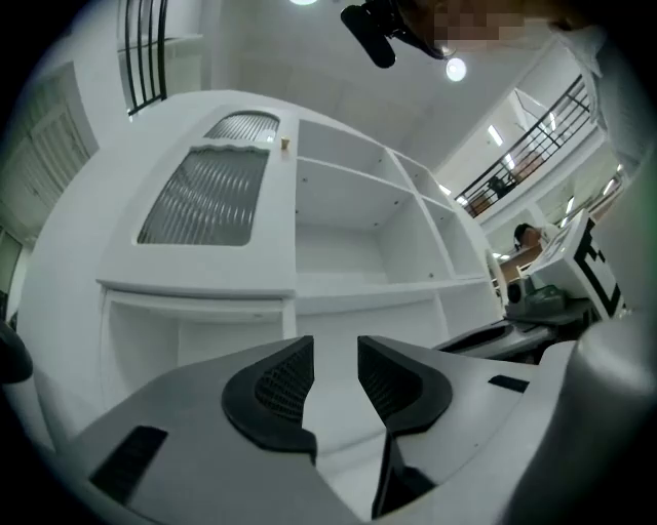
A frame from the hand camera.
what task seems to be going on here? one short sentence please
the gripper seems to be facing a white cabinet, maybe to work with its door or shelves.

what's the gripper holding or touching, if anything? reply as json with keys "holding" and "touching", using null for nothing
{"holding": null, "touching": null}

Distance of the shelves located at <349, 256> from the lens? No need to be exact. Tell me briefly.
0.55 m or so.

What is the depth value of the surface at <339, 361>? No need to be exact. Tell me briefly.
0.40 m.

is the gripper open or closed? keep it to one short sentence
the gripper is open, with a gap between its two black fingers.

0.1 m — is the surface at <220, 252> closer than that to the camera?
no

